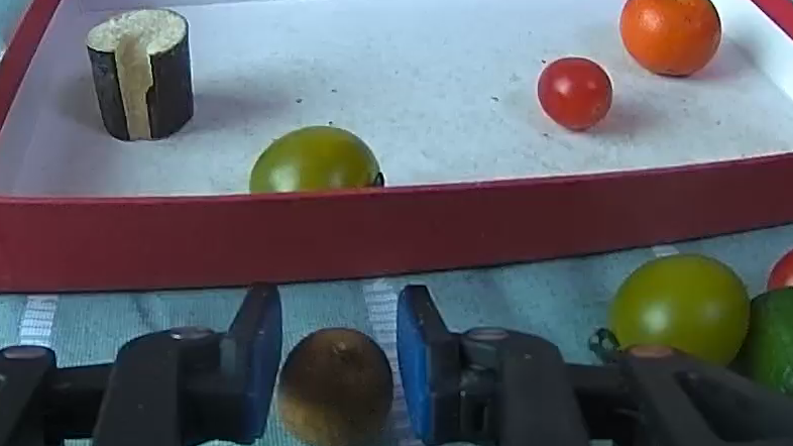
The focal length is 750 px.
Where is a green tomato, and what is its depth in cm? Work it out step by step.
Position in the image: (315, 162)
Edge pixels: (255, 160), (374, 156)
Apparent size = sqrt((374 - 255)^2 + (160 - 156)^2) = 119 px
Physical size: about 3.1 cm
Depth = focal length * physical size / apparent size = 750 * 3.1 / 119 = 19.5 cm
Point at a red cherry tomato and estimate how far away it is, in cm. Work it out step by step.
Position in the image: (575, 92)
Edge pixels: (574, 57), (574, 131)
Apparent size = 131 - 57 = 74 px
Physical size: about 2.6 cm
Depth = focal length * physical size / apparent size = 750 * 2.6 / 74 = 26.4 cm
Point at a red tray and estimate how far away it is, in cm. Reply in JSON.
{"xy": [436, 231], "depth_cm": 18.8}
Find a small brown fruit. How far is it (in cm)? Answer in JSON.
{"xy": [335, 389], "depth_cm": 13.6}
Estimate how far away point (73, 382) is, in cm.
9.1
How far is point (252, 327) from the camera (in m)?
0.114
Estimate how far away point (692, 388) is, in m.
0.084
